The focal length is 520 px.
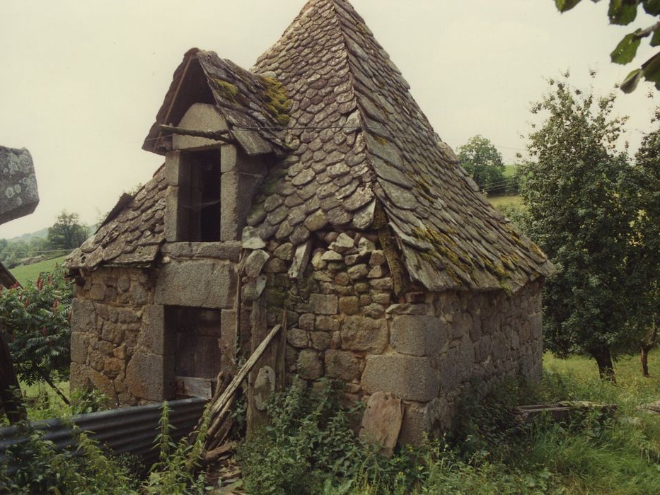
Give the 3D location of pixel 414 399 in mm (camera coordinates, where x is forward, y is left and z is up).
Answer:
(4740, -768, -1393)

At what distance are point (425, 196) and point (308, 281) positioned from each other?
1.85 m

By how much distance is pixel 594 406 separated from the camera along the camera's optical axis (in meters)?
6.50

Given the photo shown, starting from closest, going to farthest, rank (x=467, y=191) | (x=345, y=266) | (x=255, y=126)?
(x=345, y=266) → (x=255, y=126) → (x=467, y=191)

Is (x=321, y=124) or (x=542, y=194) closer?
(x=321, y=124)

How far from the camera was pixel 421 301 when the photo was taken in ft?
15.8

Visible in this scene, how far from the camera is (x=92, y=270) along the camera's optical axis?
684 centimetres

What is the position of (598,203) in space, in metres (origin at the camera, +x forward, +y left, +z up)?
(13.41, -6.87, 1.14)

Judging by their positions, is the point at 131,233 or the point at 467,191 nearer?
the point at 131,233

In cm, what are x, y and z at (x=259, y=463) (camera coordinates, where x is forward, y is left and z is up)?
(457, 63, -191)

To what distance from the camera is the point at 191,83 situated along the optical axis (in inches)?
247

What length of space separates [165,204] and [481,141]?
40510mm

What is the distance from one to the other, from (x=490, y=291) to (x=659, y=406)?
13.2 feet

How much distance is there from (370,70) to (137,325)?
15.3ft

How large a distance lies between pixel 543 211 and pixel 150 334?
37.5 feet

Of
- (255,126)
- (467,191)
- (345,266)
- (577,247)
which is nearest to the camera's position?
(345,266)

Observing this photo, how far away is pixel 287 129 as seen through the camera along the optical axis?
640cm

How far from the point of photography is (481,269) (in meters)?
5.83

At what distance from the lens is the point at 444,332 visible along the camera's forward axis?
517cm

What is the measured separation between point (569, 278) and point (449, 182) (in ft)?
23.6

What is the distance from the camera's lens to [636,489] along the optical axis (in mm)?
4828

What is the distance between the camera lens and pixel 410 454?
15.4 feet

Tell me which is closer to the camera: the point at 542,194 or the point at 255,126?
the point at 255,126
